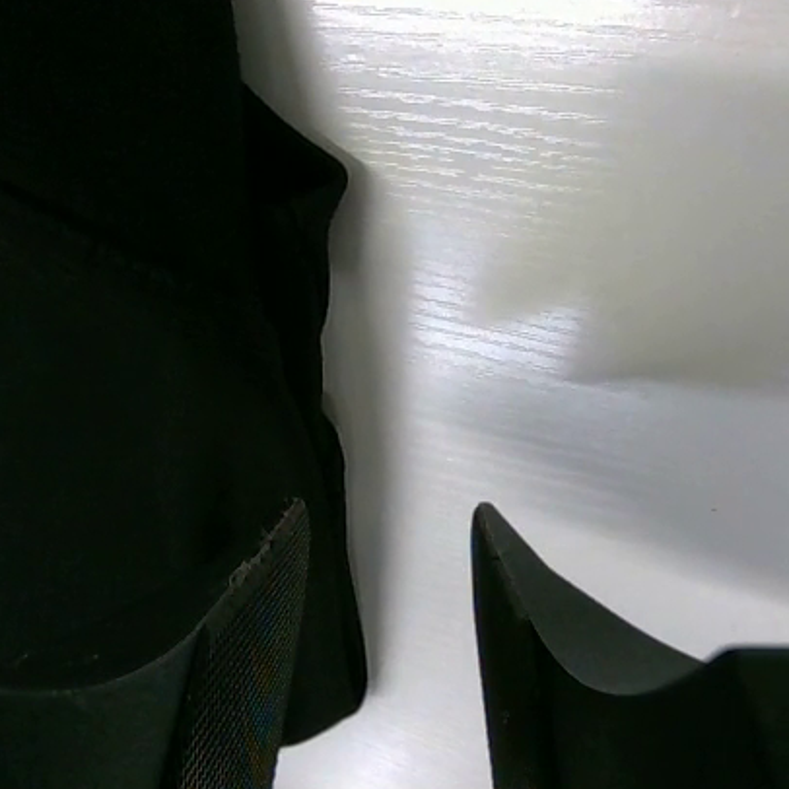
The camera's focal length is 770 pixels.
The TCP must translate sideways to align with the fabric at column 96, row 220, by 6.8 cm left.
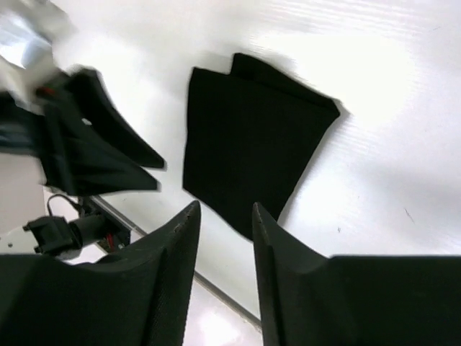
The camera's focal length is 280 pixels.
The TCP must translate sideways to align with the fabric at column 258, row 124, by 2.9 cm right.
